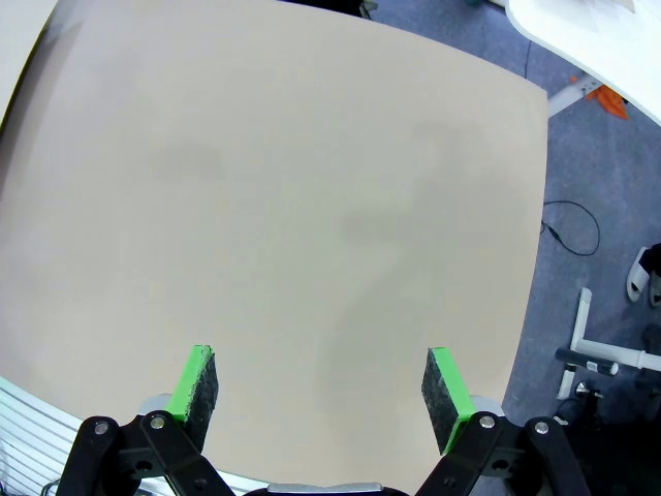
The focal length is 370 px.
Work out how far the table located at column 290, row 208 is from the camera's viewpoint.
41.3 cm

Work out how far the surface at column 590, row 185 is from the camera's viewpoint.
147.0 cm

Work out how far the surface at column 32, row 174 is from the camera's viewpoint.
37.3 cm

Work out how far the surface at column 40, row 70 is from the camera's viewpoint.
38.3 cm

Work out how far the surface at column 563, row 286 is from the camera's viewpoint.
142.9 cm

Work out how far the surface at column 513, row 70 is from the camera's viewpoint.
146.0 cm

